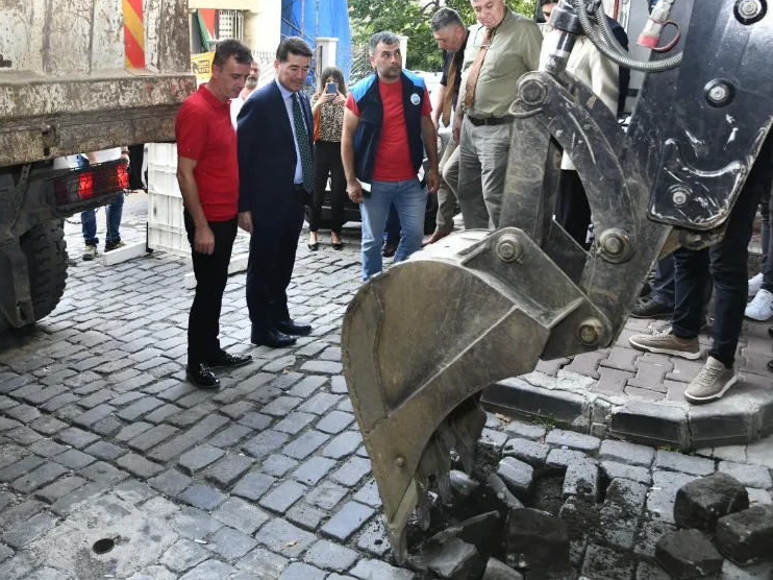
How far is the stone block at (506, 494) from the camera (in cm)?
335.7
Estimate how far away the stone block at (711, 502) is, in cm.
320.1
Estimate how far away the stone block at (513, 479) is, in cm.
352.3
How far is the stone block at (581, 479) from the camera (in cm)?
349.8
